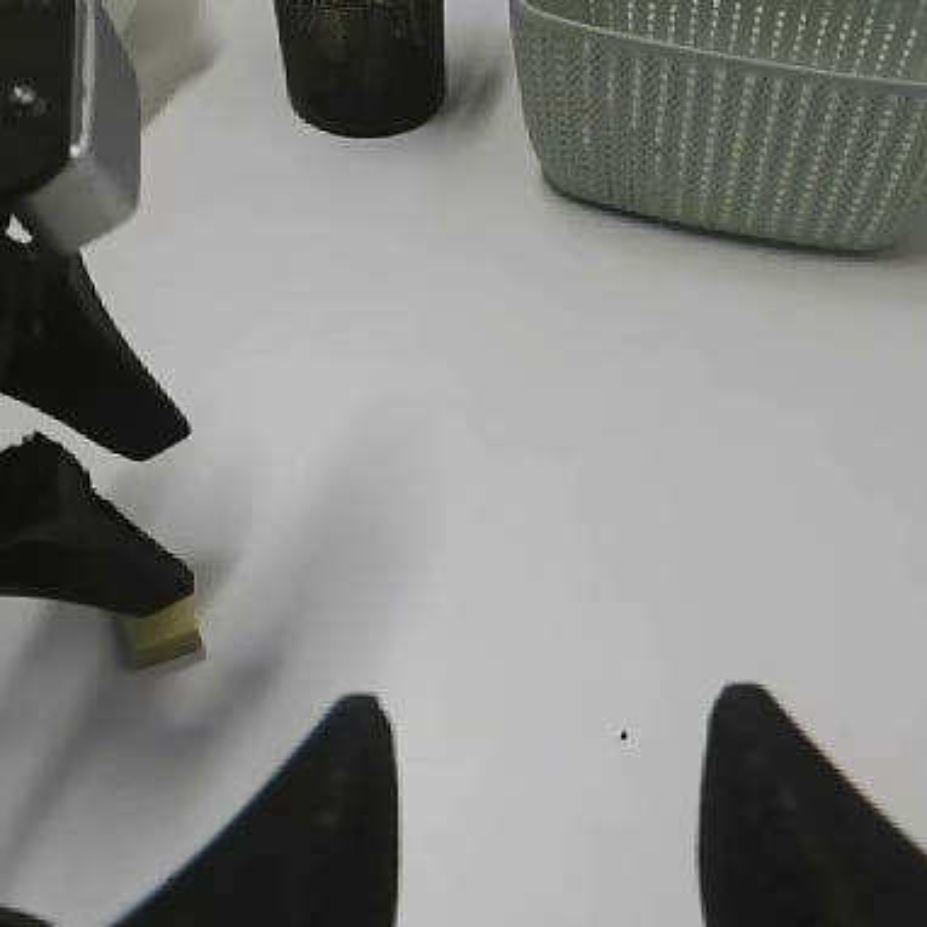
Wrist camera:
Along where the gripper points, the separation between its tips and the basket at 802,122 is 376 millimetres.
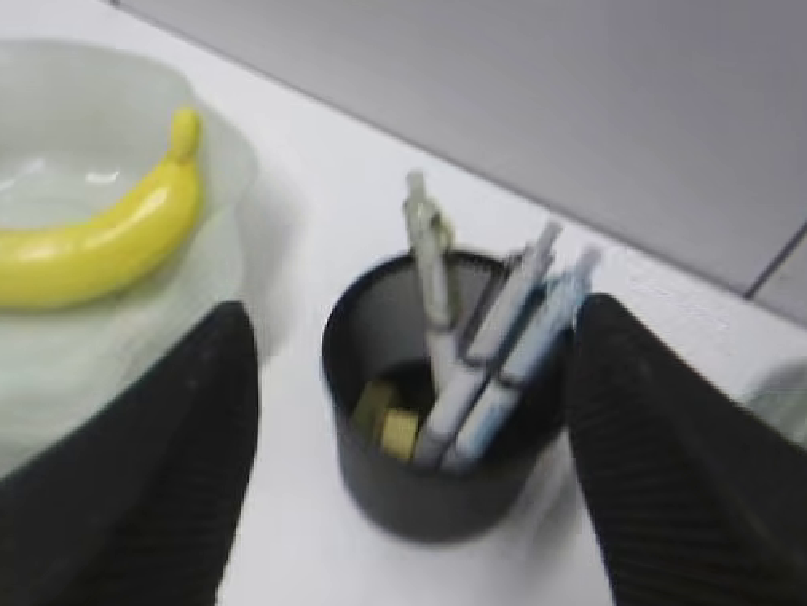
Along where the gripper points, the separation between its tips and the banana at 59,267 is 172 millimetres.
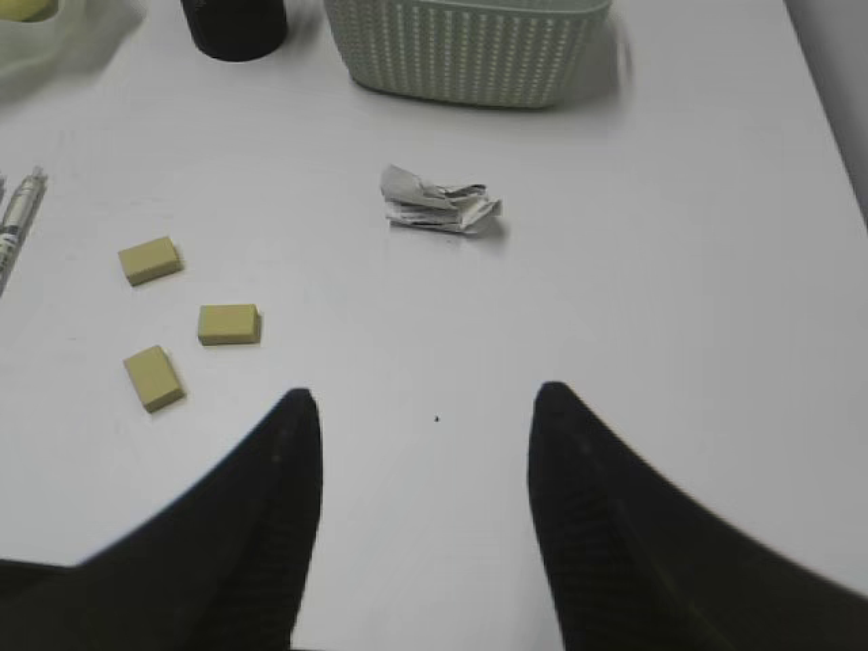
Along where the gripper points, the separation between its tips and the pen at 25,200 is 321 millimetres.
